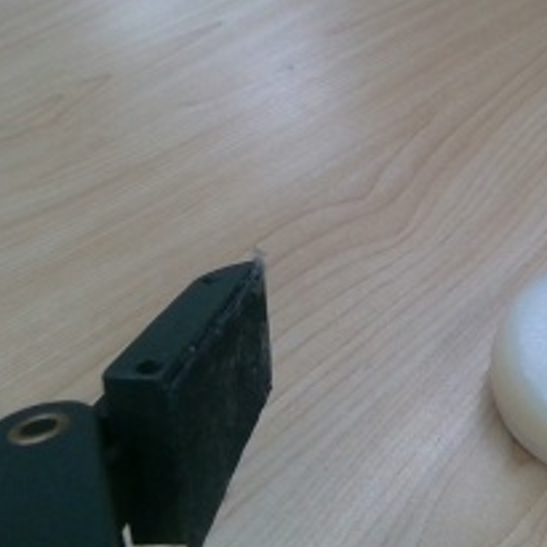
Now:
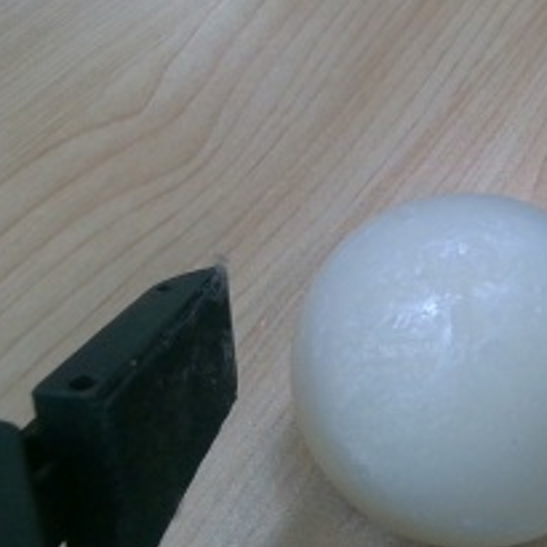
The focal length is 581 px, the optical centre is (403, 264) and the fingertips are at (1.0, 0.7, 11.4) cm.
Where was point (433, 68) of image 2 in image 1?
out of view
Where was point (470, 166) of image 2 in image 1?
out of view
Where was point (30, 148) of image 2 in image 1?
[292, 211]
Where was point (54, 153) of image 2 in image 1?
[309, 216]
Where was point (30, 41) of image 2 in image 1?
[287, 147]
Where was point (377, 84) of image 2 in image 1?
[523, 199]
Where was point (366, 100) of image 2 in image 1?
[516, 209]
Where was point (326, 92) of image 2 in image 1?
[489, 200]
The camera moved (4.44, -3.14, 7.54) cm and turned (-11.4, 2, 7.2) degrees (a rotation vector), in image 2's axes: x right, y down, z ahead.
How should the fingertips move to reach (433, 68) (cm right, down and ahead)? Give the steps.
Same point in image 1: out of view, so can't triangulate
Depth ≈ 17.1 cm
Right of the camera = (x - centre x) × depth / focal length = (433 - 403) × 17.1 / 581 = 0.9 cm
Down from the camera = (y - centre y) × depth / focal length = (68 - 264) × 17.1 / 581 = -5.8 cm
From the fingertips = (right, down, depth) - fingertips = (0.9, -5.8, 17.1) - (1.0, 0.7, 11.4) = (-0.1, -6.5, 5.7) cm
If I closed now, would that point be between the fingertips? no
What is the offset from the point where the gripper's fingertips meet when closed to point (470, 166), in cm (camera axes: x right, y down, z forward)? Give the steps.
Same point in image 1: out of view, so can't triangulate
Depth ≈ 15.6 cm
Right of the camera = (x - centre x) × depth / focal length = (470 - 403) × 15.6 / 581 = 1.8 cm
Down from the camera = (y - centre y) × depth / focal length = (166 - 264) × 15.6 / 581 = -2.6 cm
From the fingertips = (right, down, depth) - fingertips = (1.8, -2.6, 15.6) - (1.0, 0.7, 11.4) = (0.8, -3.3, 4.2) cm
If I closed now, would that point be between the fingertips? no
